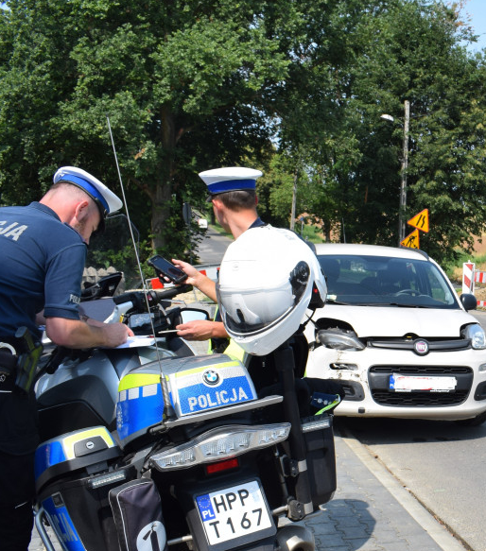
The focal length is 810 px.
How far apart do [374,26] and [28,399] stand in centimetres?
4509

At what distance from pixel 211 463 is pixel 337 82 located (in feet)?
94.8

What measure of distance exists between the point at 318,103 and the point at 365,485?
2510 cm

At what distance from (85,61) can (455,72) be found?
1849 centimetres

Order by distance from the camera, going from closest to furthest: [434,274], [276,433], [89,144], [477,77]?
1. [276,433]
2. [434,274]
3. [89,144]
4. [477,77]

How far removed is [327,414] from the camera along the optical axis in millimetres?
3273

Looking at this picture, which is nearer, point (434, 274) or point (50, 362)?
point (50, 362)

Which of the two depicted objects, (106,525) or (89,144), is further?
(89,144)

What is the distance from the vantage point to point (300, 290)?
9.61 ft

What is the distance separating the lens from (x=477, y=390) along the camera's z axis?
723cm

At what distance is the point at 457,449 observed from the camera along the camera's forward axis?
22.8 ft

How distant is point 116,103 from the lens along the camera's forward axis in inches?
972

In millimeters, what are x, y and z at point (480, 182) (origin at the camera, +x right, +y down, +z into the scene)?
(10389, -4042, 35778)

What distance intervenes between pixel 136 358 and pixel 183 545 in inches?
33.0

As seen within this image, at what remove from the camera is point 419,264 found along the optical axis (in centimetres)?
887

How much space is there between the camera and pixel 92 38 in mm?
26494

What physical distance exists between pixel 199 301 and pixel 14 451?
1906 mm

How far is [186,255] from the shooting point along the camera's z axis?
29199mm

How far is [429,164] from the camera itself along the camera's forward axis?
36087mm

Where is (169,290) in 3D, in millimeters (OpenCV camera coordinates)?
(-320, 66, 3556)

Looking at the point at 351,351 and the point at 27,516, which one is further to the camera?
the point at 351,351

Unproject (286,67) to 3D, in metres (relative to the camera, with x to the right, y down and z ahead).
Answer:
(1.37, -6.60, 26.15)

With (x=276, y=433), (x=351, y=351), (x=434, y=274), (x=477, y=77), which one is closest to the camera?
(x=276, y=433)
